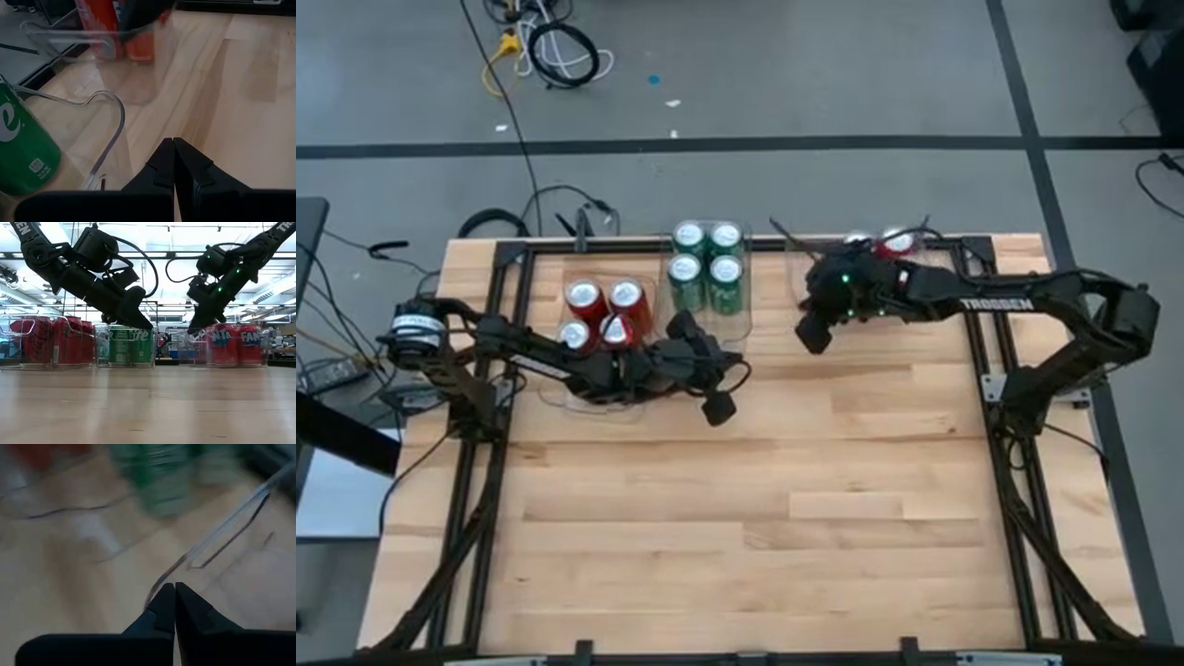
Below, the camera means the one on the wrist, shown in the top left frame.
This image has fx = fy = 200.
1. How far back from the lens is the point at 71,53?
A) 0.384 m
B) 1.486 m
C) 0.755 m
D) 2.922 m
A)
2. How far back from the lens is the point at 173,90?
A) 0.288 m
B) 0.555 m
C) 0.150 m
D) 0.078 m
A)
3. How far back from the lens is the point at 204,116?
A) 0.172 m
B) 0.247 m
B)
4. How far back from the lens is the point at 190,29?
A) 0.214 m
B) 0.110 m
C) 0.807 m
D) 0.415 m
D)
5. How far back from the lens is the point at 230,55?
A) 0.187 m
B) 0.105 m
C) 0.332 m
C)
6. How far back from the lens is the point at 126,17?
A) 0.084 m
B) 0.193 m
C) 0.055 m
D) 0.127 m
B)
7. Looking at this photo, what's the depth of the point at 177,90?
A) 0.203 m
B) 0.407 m
C) 0.287 m
C)
8. The point at 230,55 to the point at 71,53, how far?
A) 0.547 m
B) 0.152 m
C) 0.289 m
C)
